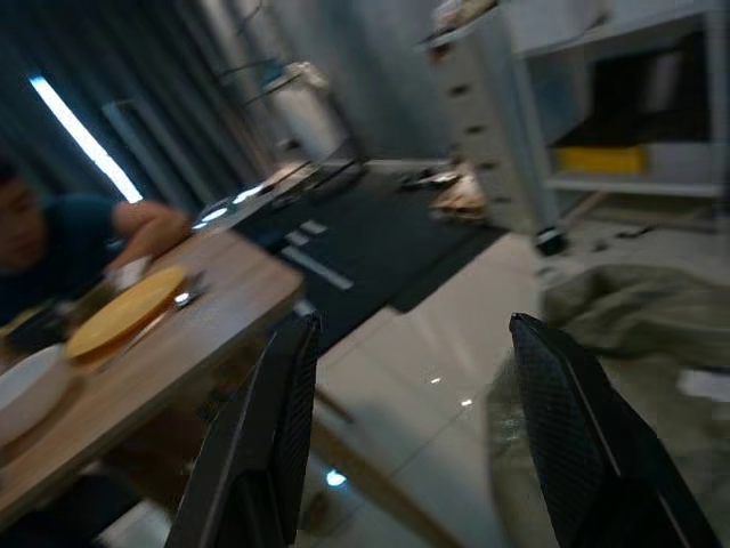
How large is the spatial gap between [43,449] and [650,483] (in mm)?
628

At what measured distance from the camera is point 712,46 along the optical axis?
3.137ft

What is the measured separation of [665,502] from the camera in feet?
0.201

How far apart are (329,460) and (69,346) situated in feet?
1.466

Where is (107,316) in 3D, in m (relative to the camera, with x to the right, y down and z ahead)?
(-0.429, 0.078, 0.777)

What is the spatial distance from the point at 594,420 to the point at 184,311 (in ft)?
2.179

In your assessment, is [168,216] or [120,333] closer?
[120,333]

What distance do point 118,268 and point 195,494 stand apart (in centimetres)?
107.5

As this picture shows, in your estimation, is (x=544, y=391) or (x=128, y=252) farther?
(x=128, y=252)

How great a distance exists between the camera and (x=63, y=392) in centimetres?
58.5

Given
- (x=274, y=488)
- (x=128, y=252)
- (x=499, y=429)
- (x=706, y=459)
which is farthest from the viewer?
(x=128, y=252)

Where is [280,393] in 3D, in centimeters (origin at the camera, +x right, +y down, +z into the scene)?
(-1.4, 2.0, 7.7)

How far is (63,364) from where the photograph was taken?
0.587 metres

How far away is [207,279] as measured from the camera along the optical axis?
2.423 ft

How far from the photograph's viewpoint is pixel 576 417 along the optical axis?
0.074 metres

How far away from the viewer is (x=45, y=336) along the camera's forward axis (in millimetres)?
802

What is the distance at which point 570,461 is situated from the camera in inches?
2.98

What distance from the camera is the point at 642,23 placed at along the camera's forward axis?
1044 millimetres

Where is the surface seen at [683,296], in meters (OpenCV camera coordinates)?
(0.361, 0.030, 0.524)

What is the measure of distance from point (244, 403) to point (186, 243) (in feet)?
3.553

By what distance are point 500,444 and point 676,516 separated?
0.607 meters

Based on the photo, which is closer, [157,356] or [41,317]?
[157,356]

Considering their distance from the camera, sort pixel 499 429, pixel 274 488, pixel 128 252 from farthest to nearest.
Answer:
1. pixel 128 252
2. pixel 499 429
3. pixel 274 488
